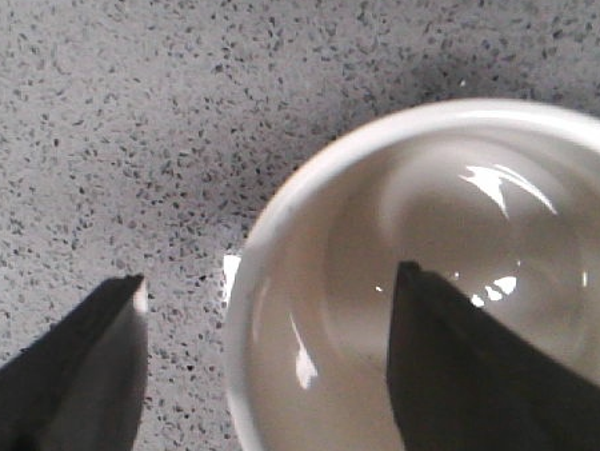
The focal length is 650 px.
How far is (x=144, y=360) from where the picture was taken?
0.375ft

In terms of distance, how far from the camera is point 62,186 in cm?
22.4

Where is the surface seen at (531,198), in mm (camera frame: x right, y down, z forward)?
(66, -8, 193)

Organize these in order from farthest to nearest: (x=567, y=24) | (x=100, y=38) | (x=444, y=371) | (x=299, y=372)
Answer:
(x=100, y=38) > (x=567, y=24) > (x=299, y=372) > (x=444, y=371)

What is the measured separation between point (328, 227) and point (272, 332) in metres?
0.057

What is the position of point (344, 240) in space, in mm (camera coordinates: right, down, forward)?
(14, 5, 204)

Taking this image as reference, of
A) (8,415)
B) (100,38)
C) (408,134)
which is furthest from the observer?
(100,38)

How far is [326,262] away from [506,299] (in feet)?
0.177

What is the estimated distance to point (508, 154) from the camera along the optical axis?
0.620ft

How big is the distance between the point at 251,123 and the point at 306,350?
0.075 m

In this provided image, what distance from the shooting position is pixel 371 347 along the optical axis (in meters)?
0.204

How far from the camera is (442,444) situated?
10.1 centimetres

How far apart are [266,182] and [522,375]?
0.138 metres

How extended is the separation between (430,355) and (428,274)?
0.017 metres

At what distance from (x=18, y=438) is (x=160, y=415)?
0.166 metres

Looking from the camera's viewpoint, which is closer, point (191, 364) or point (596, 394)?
point (596, 394)

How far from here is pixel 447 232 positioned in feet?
0.659

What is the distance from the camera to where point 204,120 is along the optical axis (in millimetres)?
213

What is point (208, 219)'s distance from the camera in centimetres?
21.7

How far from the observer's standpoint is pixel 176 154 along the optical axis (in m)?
0.216

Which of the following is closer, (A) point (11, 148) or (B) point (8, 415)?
(B) point (8, 415)

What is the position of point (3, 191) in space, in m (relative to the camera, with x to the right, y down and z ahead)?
(-0.105, -0.012, 0.227)
